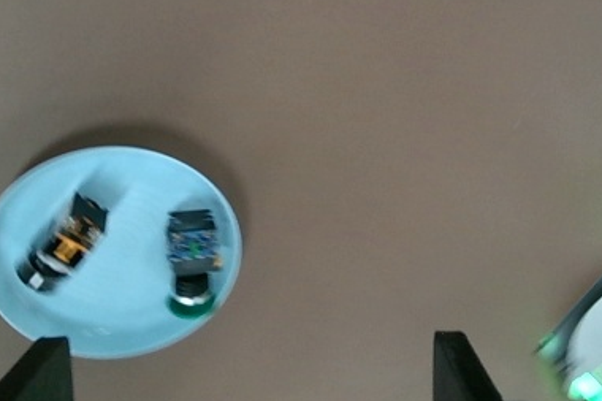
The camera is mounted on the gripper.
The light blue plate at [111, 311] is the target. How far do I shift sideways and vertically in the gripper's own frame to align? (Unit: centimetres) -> 13.8 centimeters to the left, 12.6 centimeters down
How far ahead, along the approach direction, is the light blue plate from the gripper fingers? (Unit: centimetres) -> approximately 31.8 centimeters
